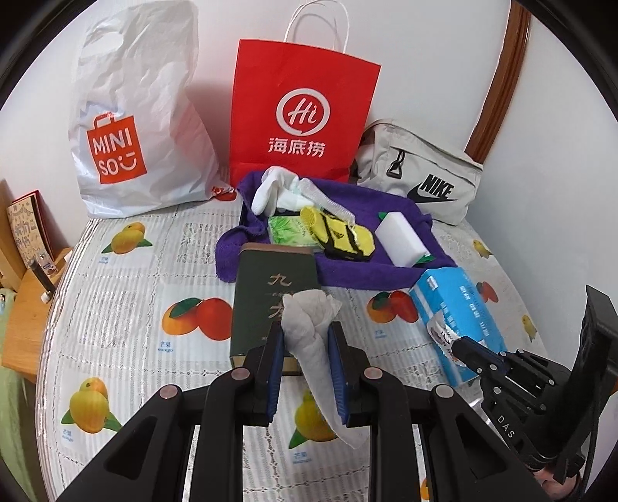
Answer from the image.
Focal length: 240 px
| the white MINISO bag at [127, 142] depth value | 20.1cm. |
| distance camera to the green packet at [288, 231] | 31.5cm. |
| the crumpled white tissue at [314, 340] depth | 11.2cm. |
| estimated depth of the grey Nike pouch at [421, 182] | 43.3cm. |
| range to the white sponge at [399, 241] | 33.4cm. |
| straight-line distance the crumpled white tissue at [314, 340] to the surface at [488, 381] | 14.7cm. |
| Euclidean the red paper bag at [302, 116]–the purple towel at [347, 266] | 25.1cm. |
